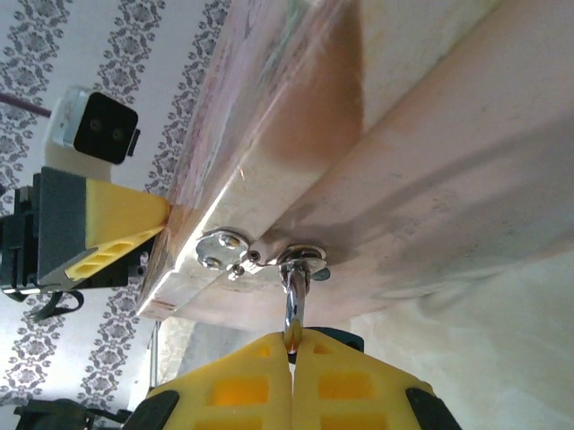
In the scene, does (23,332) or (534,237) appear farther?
(23,332)

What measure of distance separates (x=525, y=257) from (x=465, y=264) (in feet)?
0.048

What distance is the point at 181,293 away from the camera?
0.424 feet

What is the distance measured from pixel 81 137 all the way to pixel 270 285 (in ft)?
0.602

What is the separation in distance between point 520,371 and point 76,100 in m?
0.268

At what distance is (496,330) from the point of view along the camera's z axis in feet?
0.324

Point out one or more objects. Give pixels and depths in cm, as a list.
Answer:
- pink box [431,169]: 6.3 cm
- key [292,309]: 9.0 cm
- padlock [305,258]: 9.5 cm

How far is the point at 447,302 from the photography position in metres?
0.116

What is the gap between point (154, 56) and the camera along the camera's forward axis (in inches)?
25.43

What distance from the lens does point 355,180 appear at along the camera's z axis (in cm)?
6.8

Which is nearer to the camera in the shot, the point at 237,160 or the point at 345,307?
the point at 237,160

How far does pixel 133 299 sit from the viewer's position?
0.714 metres

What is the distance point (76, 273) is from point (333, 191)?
0.537 ft

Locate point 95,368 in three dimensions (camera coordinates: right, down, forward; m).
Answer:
(-0.391, 0.306, 0.713)

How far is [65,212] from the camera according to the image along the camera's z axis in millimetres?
171

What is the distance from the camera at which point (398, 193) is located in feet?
0.232

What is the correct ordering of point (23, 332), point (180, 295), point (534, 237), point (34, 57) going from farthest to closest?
point (23, 332) → point (34, 57) → point (180, 295) → point (534, 237)

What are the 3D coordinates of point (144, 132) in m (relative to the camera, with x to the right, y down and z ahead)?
(-0.269, -0.164, 0.664)
